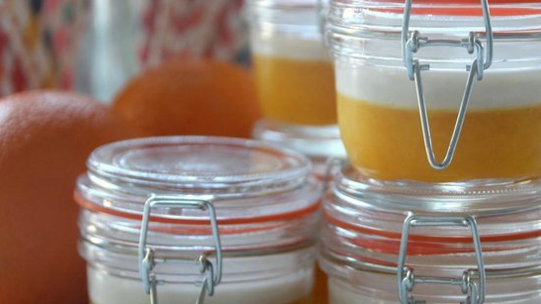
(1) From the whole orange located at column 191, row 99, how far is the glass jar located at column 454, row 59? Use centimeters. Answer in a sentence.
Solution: A string stretched from the whole orange located at column 191, row 99 to the glass jar located at column 454, row 59 would measure 18.9 centimeters.
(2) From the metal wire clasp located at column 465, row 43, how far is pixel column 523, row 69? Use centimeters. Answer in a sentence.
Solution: A string stretched from the metal wire clasp located at column 465, row 43 to pixel column 523, row 69 would measure 2.4 centimeters.
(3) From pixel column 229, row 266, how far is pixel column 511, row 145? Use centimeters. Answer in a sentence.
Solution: A string stretched from pixel column 229, row 266 to pixel column 511, row 145 would measure 10.9 centimeters.
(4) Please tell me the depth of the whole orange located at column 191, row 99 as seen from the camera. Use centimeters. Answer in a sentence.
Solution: The whole orange located at column 191, row 99 is at a depth of 70.4 centimeters.
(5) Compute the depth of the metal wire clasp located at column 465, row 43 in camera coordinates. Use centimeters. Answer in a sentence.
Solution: The camera is separated from the metal wire clasp located at column 465, row 43 by 54.2 centimeters.
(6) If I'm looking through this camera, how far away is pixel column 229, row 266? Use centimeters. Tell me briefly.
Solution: The depth of pixel column 229, row 266 is 58.3 centimeters.
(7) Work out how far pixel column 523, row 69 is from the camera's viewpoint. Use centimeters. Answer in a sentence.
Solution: Along the camera's viewing axis, pixel column 523, row 69 is 55.3 centimeters out.
